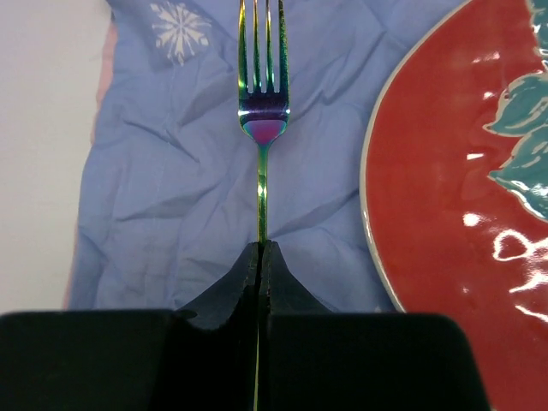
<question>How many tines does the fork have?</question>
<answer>Four tines.</answer>
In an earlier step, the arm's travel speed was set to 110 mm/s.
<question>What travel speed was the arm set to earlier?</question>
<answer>The arm's travel speed was set to 110 mm/s.</answer>
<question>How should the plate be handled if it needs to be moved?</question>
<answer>Grip the rim gently and keep it level.</answer>
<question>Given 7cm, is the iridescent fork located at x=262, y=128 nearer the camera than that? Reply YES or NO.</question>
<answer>NO</answer>
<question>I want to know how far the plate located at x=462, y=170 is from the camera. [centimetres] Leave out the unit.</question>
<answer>15.7</answer>
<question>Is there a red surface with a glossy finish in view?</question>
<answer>Yes, there is a glossy red surface on the right.</answer>
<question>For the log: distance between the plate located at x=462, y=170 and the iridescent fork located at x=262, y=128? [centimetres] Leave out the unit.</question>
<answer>9.5</answer>
